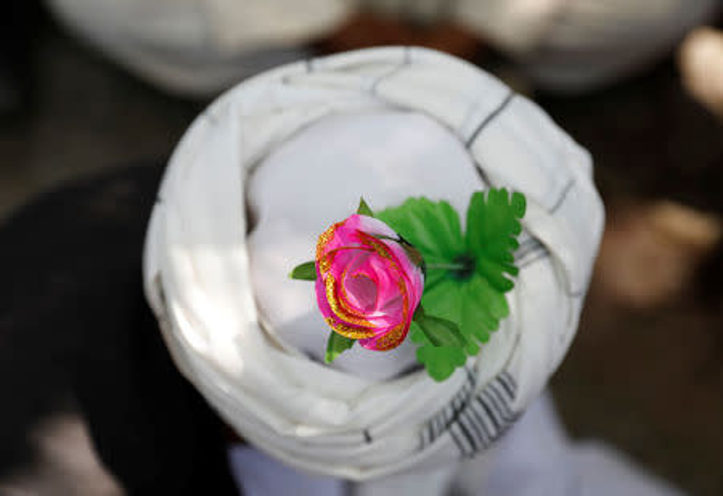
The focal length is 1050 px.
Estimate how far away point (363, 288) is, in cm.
48.7
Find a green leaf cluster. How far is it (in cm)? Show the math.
Location: (461, 270)
Opposite edges: (449, 376), (474, 193)
Apparent size = sqrt((474 - 449)**2 + (376 - 193)**2) = 185 px
Actual size ~ 10.3 cm
Distance from the camera = focal length * actual size / apparent size = 1050 * 10.3 / 185 = 58.5 cm
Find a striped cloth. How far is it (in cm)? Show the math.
Location: (315, 183)
Opposite edges: (209, 402), (527, 100)
Apparent size = sqrt((527 - 209)**2 + (402 - 100)**2) = 439 px
Actual size ~ 27.2 cm
Distance from the camera = focal length * actual size / apparent size = 1050 * 27.2 / 439 = 65.1 cm
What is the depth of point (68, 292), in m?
0.780
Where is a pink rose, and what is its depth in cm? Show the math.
Location: (367, 281)
Opposite edges: (349, 217), (388, 349)
Apparent size = sqrt((388 - 349)**2 + (349 - 217)**2) = 138 px
Actual size ~ 6.3 cm
Distance from the camera = focal length * actual size / apparent size = 1050 * 6.3 / 138 = 47.9 cm
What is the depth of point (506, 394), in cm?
65.3
